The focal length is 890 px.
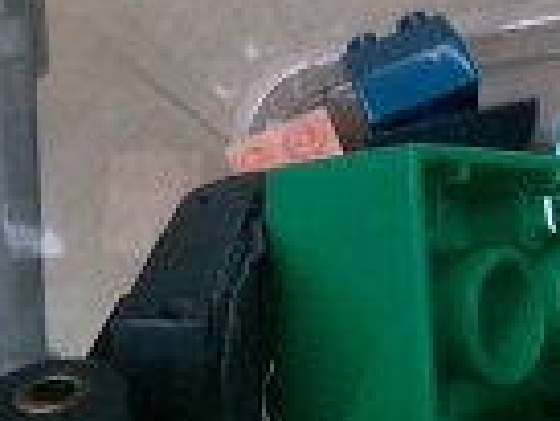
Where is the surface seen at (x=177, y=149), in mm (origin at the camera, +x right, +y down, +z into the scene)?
(-26, -16, 236)

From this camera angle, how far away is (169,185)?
0.23 m

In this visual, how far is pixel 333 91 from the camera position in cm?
27.5

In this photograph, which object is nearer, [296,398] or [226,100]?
[296,398]

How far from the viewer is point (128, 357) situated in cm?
7.7

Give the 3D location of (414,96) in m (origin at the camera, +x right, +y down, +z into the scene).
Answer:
(0.037, -0.031, 0.235)

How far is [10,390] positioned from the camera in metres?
0.07

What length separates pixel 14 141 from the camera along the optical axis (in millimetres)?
168

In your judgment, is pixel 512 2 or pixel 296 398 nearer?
pixel 296 398

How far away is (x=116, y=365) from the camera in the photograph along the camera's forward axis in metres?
0.08

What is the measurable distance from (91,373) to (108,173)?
12.6 centimetres

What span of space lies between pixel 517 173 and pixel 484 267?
0.039 feet

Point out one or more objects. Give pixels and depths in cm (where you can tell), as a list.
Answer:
- dark blue brick (414,71): 23.5 cm
- salmon brick (288,145)

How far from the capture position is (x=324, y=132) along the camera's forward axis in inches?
9.89

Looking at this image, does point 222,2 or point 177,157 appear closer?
point 177,157

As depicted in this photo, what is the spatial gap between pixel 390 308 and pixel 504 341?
0.047ft

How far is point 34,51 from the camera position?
0.585 feet

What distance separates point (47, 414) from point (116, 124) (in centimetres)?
14.1
